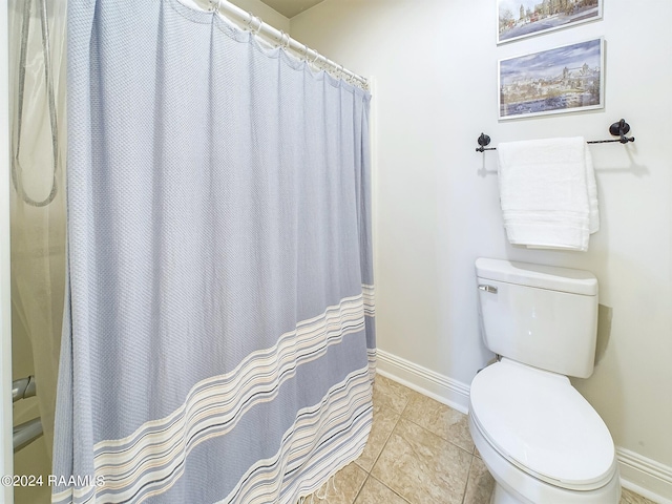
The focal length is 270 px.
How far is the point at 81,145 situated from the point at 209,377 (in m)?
0.71

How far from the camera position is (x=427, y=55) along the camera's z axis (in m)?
1.45

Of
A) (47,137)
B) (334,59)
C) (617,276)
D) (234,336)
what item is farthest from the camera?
(334,59)

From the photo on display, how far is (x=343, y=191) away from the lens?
1.39 meters

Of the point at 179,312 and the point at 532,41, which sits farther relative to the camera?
the point at 532,41

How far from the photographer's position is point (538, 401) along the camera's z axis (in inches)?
38.2

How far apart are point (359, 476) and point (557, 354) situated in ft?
3.21

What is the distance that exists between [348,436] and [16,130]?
1.60 metres

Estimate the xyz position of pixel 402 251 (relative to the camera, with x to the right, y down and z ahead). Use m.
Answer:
(0.41, 0.00, 1.67)

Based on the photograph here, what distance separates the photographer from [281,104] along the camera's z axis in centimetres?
105

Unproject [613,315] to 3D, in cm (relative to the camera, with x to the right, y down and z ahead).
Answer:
(114, 26, 112)

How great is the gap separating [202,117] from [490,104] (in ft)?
4.16

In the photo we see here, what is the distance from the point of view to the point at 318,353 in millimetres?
1266

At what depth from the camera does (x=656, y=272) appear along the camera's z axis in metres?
1.04

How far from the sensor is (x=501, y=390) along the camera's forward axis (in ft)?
3.38

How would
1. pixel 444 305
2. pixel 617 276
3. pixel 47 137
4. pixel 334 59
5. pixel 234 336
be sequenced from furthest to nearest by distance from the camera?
pixel 334 59
pixel 444 305
pixel 617 276
pixel 234 336
pixel 47 137

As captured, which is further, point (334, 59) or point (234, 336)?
point (334, 59)

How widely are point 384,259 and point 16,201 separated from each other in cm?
155

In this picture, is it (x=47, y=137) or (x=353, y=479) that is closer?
(x=47, y=137)

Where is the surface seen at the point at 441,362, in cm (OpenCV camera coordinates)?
(61, 64, 159)

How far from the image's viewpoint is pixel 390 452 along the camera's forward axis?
1298mm

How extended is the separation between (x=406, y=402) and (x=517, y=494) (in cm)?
85

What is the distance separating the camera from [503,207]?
3.96 feet
